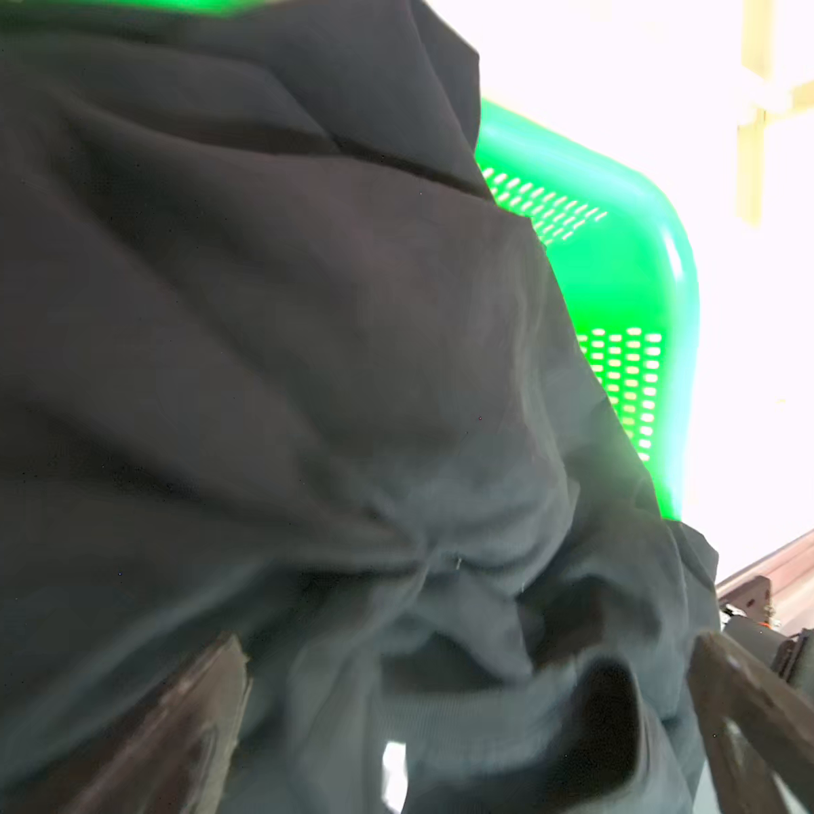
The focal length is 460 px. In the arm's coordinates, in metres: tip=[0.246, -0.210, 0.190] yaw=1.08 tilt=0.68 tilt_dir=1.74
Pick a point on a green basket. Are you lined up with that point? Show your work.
Green basket: pixel (606, 224)
Going straight down, the gripper lands at: (393, 588)
Gap right in the image ≈ 0.150 m
Gap up in the image ≈ 0.126 m
Image right, in the arm's axes = (cos(yaw), sin(yaw)) = (cos(1.08), sin(1.08)) = (0.471, 0.882)
Image up, in the arm's axes = (-sin(yaw), cos(yaw)) = (-0.882, 0.471)
Move = gap right * image right + gap up * image up = 0.150 * (0.471, 0.882) + 0.126 * (-0.882, 0.471) = (-0.040, 0.192) m
Goal = tip + move = (0.246, -0.210) + (-0.040, 0.192) = (0.206, -0.018) m
Length of the move = sqrt((-0.040)^2 + 0.192^2) = 0.196 m
Lined up (within 0.02 m)? 0.196 >= 0.02, so no
